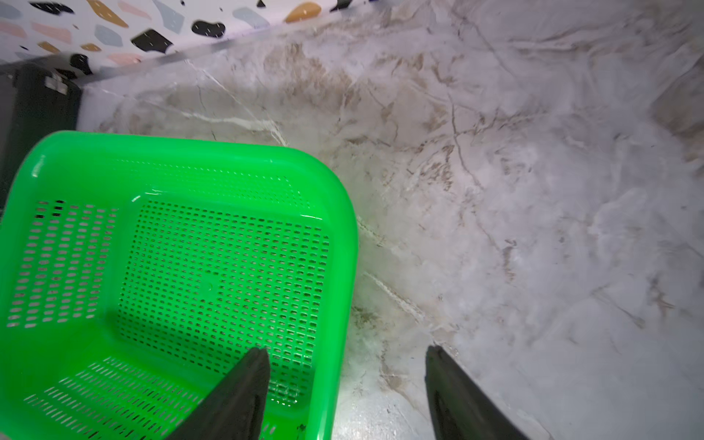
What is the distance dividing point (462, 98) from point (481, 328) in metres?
0.208

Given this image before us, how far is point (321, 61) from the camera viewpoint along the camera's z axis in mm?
296

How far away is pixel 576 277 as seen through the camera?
21.0 centimetres

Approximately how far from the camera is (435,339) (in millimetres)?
232

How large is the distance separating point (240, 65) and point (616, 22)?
1.311 feet

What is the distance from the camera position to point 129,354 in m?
0.307

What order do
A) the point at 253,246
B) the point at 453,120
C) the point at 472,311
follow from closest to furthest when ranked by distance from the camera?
1. the point at 472,311
2. the point at 453,120
3. the point at 253,246

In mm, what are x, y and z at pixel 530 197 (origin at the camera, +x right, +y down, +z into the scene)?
(168, -18, 225)

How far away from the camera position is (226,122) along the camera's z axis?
321mm

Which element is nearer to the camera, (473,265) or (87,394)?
(473,265)

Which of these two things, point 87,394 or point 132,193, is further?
point 132,193

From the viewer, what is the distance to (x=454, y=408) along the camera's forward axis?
0.236ft

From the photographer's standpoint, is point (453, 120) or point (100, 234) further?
point (100, 234)

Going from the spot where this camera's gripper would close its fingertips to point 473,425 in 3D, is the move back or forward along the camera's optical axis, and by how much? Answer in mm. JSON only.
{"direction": "back", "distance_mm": 34}

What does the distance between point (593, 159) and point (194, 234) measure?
1.381 feet

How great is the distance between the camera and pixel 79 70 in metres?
0.424

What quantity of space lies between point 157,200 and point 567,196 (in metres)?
0.461

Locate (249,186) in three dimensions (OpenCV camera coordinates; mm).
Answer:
(-95, -30, 241)

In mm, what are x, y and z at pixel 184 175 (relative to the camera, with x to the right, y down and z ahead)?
(-162, -40, 247)

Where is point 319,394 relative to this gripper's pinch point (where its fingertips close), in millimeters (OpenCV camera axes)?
(-20, 62, 75)

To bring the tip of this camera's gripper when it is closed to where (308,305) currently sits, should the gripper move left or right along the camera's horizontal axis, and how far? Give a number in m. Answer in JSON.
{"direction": "left", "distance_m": 0.041}

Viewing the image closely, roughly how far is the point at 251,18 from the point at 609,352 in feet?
1.627

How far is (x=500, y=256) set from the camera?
226mm

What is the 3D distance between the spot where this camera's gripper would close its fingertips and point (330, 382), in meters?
0.093

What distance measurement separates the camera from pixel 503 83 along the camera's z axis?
24.1cm

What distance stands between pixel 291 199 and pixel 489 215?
192mm

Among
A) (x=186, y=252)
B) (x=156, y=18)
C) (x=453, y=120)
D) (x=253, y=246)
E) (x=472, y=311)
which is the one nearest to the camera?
(x=472, y=311)
